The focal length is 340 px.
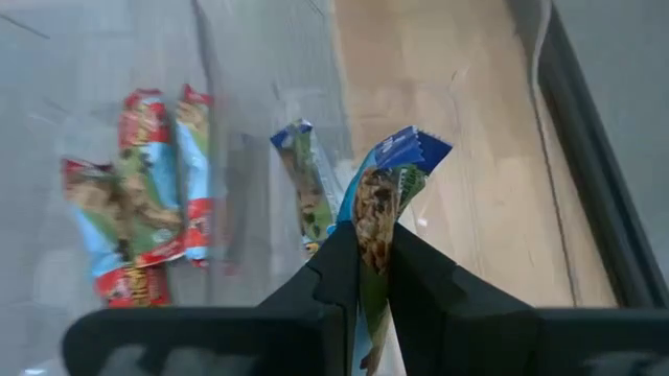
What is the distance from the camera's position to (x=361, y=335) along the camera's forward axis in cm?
9.0

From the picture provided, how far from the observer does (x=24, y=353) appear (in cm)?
22.9

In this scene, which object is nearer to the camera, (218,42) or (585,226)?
(585,226)

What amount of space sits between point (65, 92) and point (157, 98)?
8.7cm

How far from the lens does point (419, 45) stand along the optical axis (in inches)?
10.98

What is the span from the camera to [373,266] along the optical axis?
8.7 cm

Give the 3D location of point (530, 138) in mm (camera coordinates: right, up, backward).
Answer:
(151, 36, -259)

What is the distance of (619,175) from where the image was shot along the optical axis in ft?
0.766

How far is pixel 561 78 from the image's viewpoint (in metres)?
0.253

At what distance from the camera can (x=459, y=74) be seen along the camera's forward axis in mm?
272

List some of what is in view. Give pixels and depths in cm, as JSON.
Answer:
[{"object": "blue-silver granola bar", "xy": [389, 179], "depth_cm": 9.2}]

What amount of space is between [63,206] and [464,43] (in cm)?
34.0

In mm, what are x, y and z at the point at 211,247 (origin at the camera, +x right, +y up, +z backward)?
(-78, -39, -217)

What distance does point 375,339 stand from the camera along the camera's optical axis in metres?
0.094

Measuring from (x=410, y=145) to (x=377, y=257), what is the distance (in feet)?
0.104

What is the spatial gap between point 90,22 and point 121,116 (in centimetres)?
11.3

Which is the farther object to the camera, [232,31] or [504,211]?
[232,31]

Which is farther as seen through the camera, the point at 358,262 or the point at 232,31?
the point at 232,31
